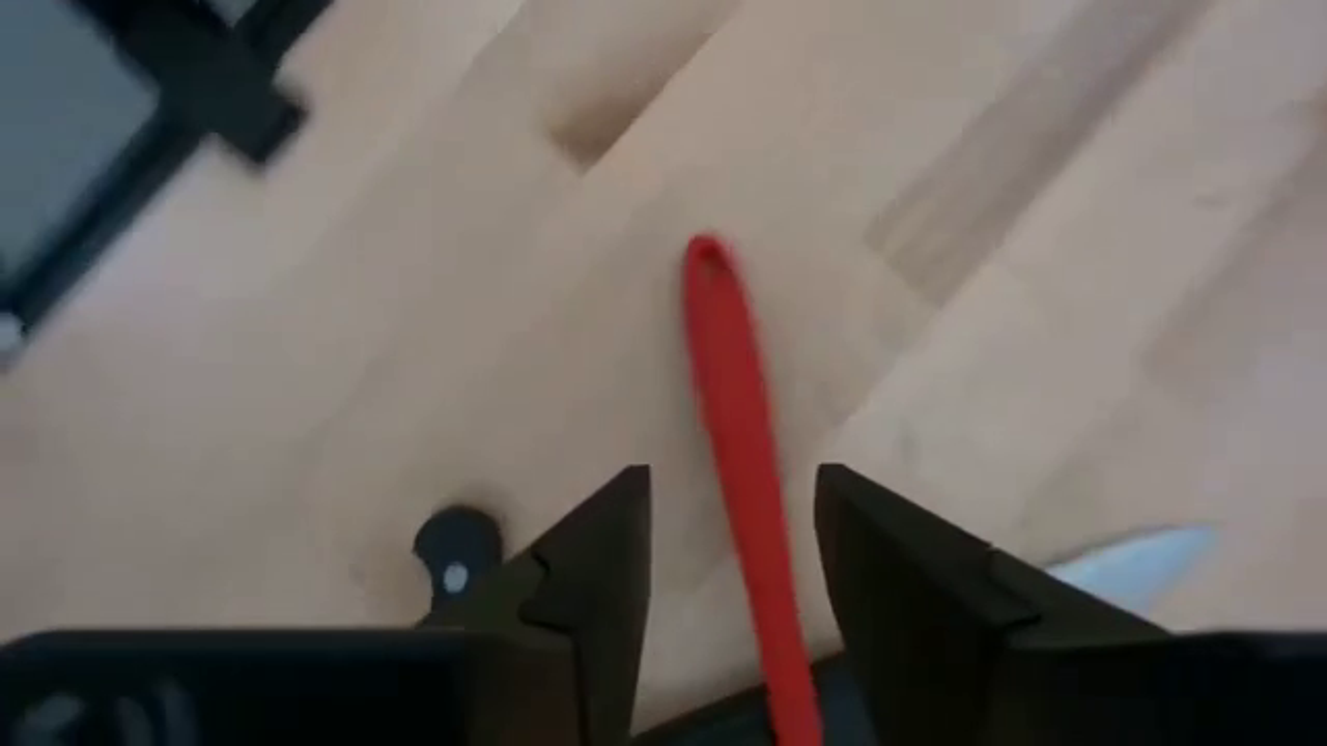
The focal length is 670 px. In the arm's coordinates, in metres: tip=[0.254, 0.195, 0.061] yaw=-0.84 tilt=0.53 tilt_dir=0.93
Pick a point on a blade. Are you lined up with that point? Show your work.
Blade: pixel (1126, 570)
Spot straight below the gripper: (734, 489)
Error right in the image ≈ 0.094 m
Error up in the image ≈ -0.020 m
Image right, in the arm's axes = (cos(yaw), sin(yaw)) = (cos(-0.84), sin(-0.84)) = (0.667, -0.745)
Image up, in the arm's axes = (-sin(yaw), cos(yaw)) = (0.745, 0.667)
Move = error right × image right + error up × image up = 0.094 × (0.667, -0.745) + (-0.020) × (0.745, 0.667) = (0.048, -0.083) m
Goal = tip + move = (0.254, 0.195) + (0.048, -0.083) = (0.302, 0.112) m
Length of the move = √(0.048² + (-0.083)²) = 0.096 m
Lined up (within 0.02 m)? 0.096 ≥ 0.02, so no
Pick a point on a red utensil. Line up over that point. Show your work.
Red utensil: pixel (726, 374)
Spot straight below the gripper: (734, 489)
Error right in the image ≈ -0.001 m
Error up in the image ≈ 0.027 m
Image right, in the arm's axes = (cos(yaw), sin(yaw)) = (cos(-0.84), sin(-0.84)) = (0.667, -0.745)
Image up, in the arm's axes = (-sin(yaw), cos(yaw)) = (0.745, 0.667)
Move = error right × image right + error up × image up = -0.001 × (0.667, -0.745) + 0.027 × (0.745, 0.667) = (0.019, 0.019) m
Goal = tip + move = (0.254, 0.195) + (0.019, 0.019) = (0.273, 0.214) m
Length of the move = √(0.019² + 0.019²) = 0.027 m
Lined up before moving (within 0.02 m)? 0.027 ≥ 0.02, so no
